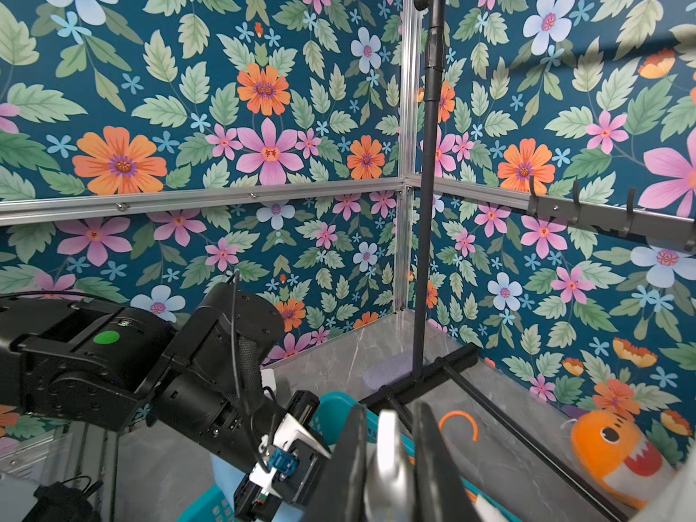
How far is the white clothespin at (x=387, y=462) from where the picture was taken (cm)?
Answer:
6.9 centimetres.
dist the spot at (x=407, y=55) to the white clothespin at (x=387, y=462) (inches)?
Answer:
34.0 inches.
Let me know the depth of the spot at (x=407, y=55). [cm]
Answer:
72.9 centimetres.
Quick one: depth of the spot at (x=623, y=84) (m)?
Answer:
0.378 metres.
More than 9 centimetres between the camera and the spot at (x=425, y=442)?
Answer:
No.
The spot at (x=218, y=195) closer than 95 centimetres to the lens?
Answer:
Yes.
